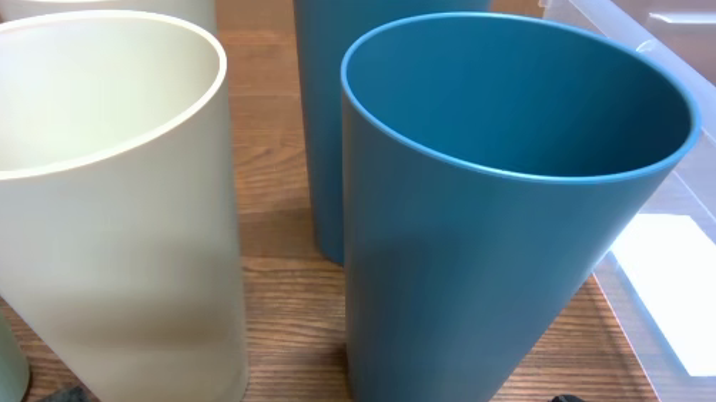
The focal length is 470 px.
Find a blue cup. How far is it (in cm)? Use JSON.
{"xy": [507, 201], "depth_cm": 9.8}
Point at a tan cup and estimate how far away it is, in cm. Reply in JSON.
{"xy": [76, 201], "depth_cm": 10.3}
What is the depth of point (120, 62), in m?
0.158
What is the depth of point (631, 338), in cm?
25.1
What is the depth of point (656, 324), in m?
0.224
